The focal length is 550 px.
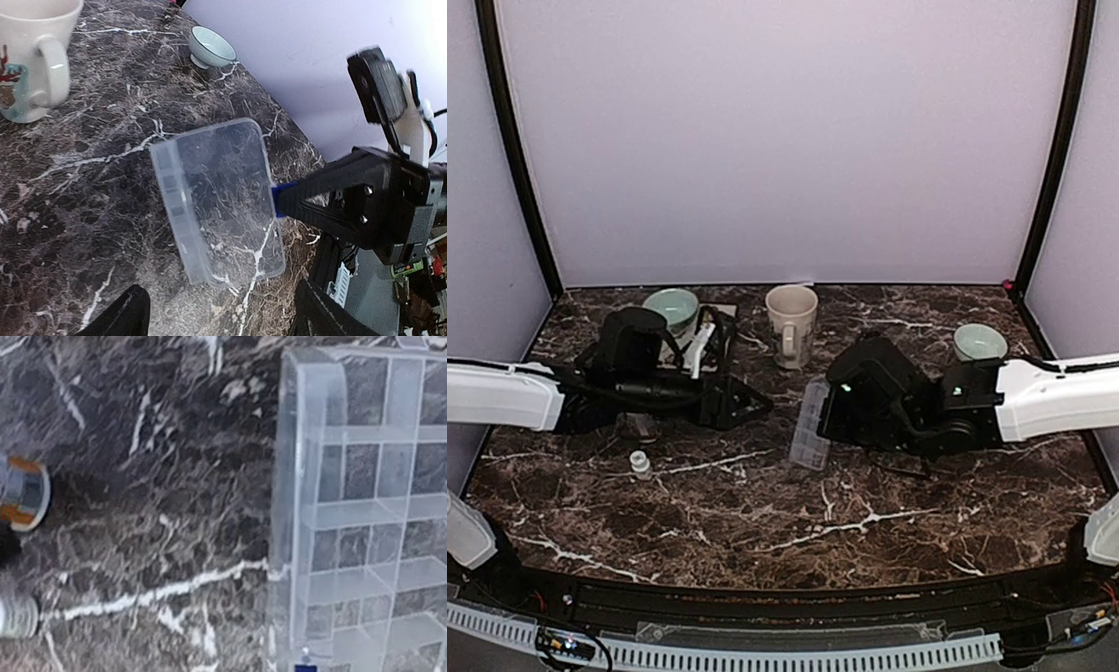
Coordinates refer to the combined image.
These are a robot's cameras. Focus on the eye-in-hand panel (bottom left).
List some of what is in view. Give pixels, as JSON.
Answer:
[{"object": "container", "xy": [406, 527]}]

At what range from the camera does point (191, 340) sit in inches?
12.88

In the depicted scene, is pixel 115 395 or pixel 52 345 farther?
pixel 52 345

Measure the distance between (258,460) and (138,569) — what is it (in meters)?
0.10

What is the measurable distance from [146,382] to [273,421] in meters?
0.10

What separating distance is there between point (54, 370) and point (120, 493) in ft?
0.44

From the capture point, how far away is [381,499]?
0.13 metres

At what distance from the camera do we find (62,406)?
15.43 inches

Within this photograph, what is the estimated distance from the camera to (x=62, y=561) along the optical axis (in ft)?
1.19

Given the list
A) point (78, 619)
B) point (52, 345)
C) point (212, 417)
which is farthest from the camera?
point (52, 345)

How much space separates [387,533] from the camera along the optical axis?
13.2 cm

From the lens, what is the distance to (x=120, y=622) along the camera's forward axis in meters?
0.32

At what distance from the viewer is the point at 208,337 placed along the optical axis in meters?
0.32

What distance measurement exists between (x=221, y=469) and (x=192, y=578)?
0.06 metres

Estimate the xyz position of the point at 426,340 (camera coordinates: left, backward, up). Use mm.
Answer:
(-96, -240, 77)

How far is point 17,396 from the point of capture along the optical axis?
432mm

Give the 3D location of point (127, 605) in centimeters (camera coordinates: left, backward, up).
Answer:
(5.6, -32.1, -6.0)
